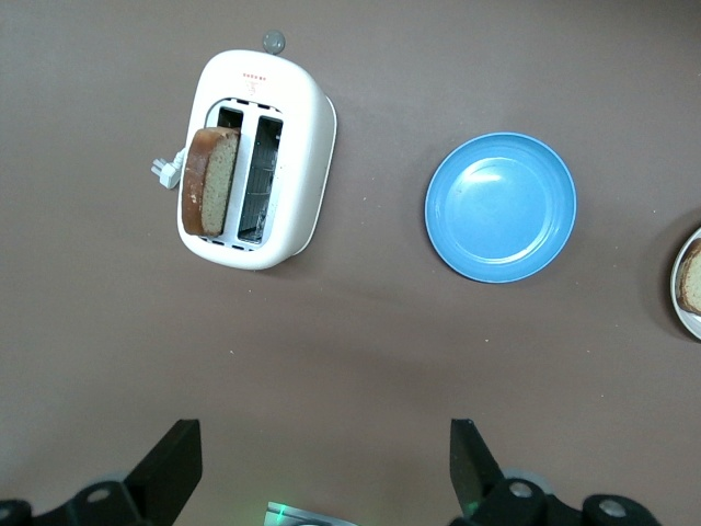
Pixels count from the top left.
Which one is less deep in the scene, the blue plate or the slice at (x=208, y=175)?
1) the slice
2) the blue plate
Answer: 1)
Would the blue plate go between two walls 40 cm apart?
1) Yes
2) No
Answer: 1)
